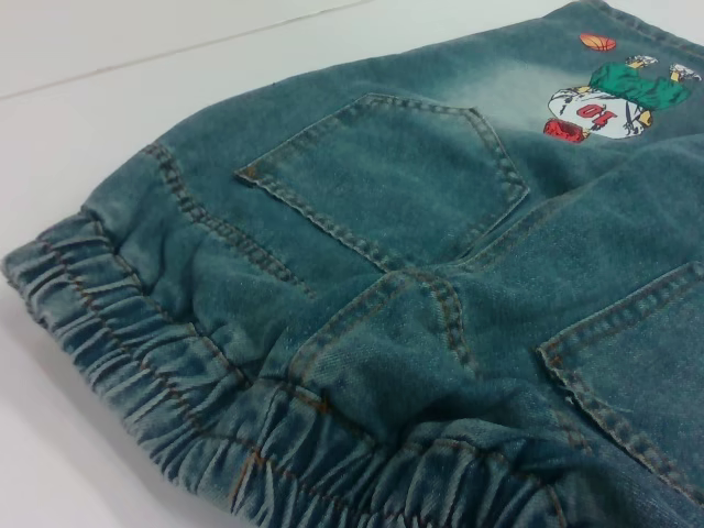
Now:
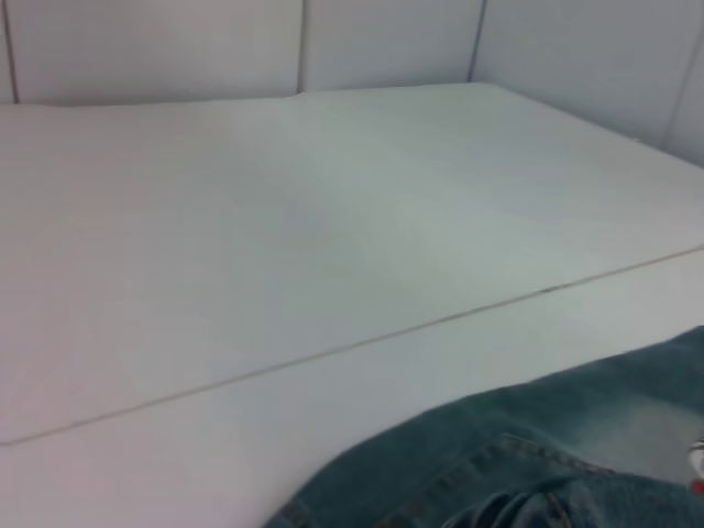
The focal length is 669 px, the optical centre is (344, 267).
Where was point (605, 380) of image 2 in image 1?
[475, 49]
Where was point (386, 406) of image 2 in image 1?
[255, 86]
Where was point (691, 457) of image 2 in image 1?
[551, 104]
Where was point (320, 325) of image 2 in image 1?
[183, 24]
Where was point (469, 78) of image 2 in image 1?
out of view
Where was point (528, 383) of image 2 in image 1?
[398, 55]
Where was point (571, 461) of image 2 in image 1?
[432, 107]
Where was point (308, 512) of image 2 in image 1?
[166, 155]
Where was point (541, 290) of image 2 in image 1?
out of view
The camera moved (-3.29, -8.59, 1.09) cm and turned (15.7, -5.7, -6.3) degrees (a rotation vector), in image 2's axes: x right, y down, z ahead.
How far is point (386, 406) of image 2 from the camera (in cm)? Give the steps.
Match in image 1: (255, 86)
Lens distortion: small
Without the rotation = (255, 86) rotated by (-15.7, 5.7, 6.3) degrees = (334, 269)
Shift in y = 269 − 406 = -137 px
Pixels from centre = 269 − 267 = 2 px
Depth = (focal length × move down − pixels from centre × move ahead) / shift = (669 × (-8.59) − 2 × 1.09) / (-137) = (-5746.71 − 2.18) / (-137) = -5748.89 / (-137) = 42.0 cm
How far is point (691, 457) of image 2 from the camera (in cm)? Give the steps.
Match in image 1: (551, 104)
Lens distortion: small
Without the rotation = (551, 104) rotated by (-15.7, 5.7, 6.3) degrees = (628, 315)
Shift in y = 315 − 457 = -142 px
Pixels from centre = 315 − 267 = 48 px
Depth = (focal length × move down − pixels from centre × move ahead) / shift = (669 × (-8.59) − 48 × 1.09) / (-142) = (-5746.71 − 52.32) / (-142) = -5799.03 / (-142) = 40.8 cm
